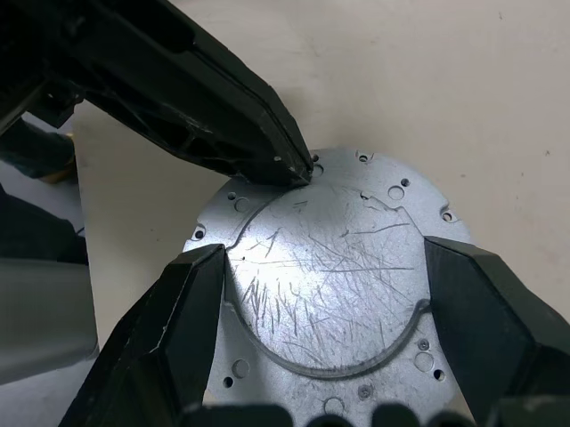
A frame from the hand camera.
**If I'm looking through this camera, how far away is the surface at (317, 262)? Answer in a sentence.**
The estimated depth of the surface at (317, 262) from the camera is 9.9 centimeters.

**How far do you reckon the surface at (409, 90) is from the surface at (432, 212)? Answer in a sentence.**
The estimated distance from the surface at (432, 212) to the surface at (409, 90) is 8.0 centimeters.

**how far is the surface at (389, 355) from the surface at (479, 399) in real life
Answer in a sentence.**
The surface at (479, 399) and the surface at (389, 355) are 2.1 centimeters apart.

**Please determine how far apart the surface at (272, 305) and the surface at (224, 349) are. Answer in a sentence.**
The surface at (272, 305) and the surface at (224, 349) are 1.8 centimeters apart.

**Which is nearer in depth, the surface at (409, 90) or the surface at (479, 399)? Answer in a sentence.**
Between the surface at (409, 90) and the surface at (479, 399), the one that comes first in depth is the surface at (479, 399).

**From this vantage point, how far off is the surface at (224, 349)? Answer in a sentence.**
From the lens, the surface at (224, 349) is about 9.5 centimeters away.

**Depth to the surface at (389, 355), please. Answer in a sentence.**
The distance between the lens and the surface at (389, 355) is 8.8 centimeters.

